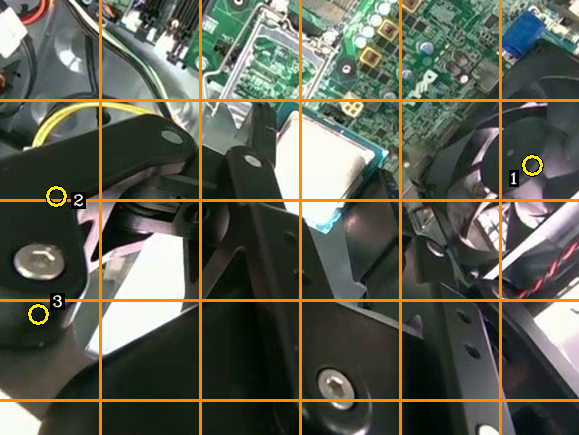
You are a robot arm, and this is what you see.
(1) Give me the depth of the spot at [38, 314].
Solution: roughly 61mm
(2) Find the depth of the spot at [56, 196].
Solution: roughly 75mm
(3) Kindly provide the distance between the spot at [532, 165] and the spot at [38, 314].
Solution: roughly 190mm
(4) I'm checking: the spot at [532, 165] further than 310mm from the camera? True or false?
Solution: false
